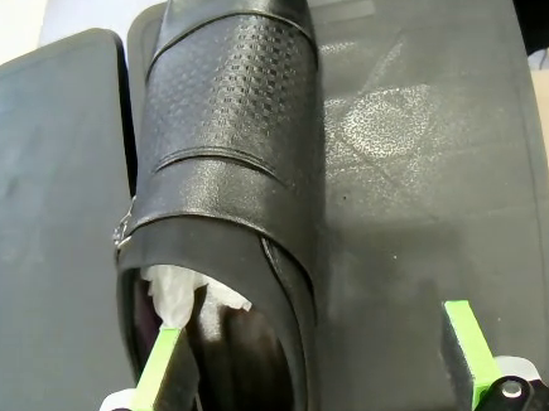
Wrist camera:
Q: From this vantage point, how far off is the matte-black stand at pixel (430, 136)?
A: 216 mm.
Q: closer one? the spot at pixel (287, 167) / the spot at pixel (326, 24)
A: The spot at pixel (287, 167).
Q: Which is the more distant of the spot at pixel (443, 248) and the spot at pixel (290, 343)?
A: The spot at pixel (443, 248).
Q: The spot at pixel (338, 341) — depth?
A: 230 mm.
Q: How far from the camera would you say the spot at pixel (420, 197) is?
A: 219 mm.
